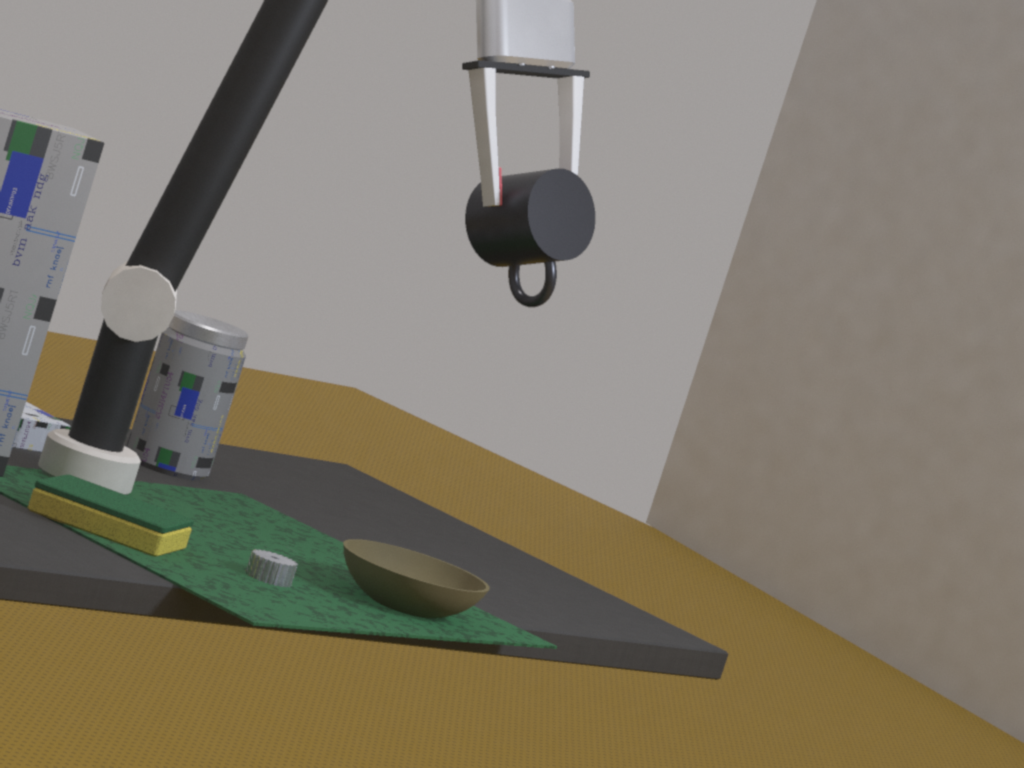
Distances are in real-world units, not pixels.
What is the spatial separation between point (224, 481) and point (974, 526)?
14.593ft

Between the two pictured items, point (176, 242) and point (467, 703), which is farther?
point (467, 703)

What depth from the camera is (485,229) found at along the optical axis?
2.927 metres

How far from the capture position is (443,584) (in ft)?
9.494

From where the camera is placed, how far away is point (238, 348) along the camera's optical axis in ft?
10.248

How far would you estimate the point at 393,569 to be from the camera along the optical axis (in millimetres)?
2897

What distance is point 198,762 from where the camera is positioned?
16.056 feet

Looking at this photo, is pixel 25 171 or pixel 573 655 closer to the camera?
pixel 25 171

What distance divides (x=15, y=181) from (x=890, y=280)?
5.259 meters

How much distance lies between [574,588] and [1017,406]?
432.1 centimetres

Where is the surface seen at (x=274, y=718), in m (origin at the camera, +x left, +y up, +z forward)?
(0.361, -0.509, 5.297)

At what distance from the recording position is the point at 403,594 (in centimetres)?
279.5

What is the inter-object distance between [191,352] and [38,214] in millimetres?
332

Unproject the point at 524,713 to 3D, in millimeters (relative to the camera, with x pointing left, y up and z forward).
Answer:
(-21, -559, 5903)

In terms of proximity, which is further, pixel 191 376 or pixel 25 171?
pixel 191 376

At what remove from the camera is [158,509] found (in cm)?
279.1

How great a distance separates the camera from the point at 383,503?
334.3 cm
